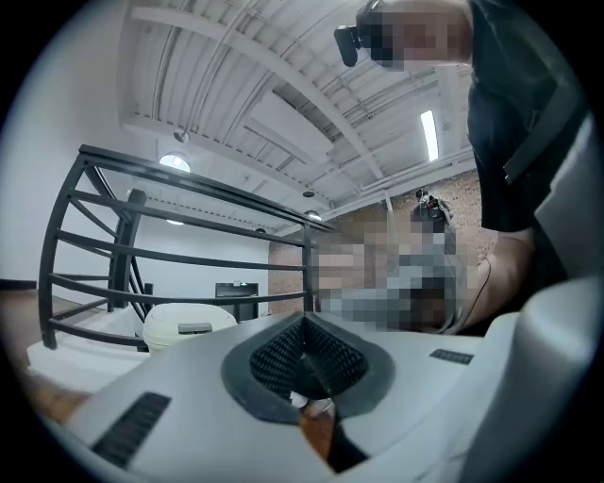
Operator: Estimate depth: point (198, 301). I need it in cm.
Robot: Approximately 57.5 centimetres.
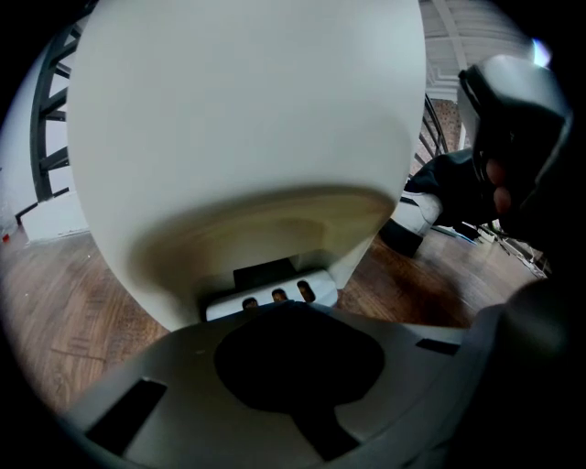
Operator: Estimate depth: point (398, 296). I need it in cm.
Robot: Approximately 19.1 centimetres.
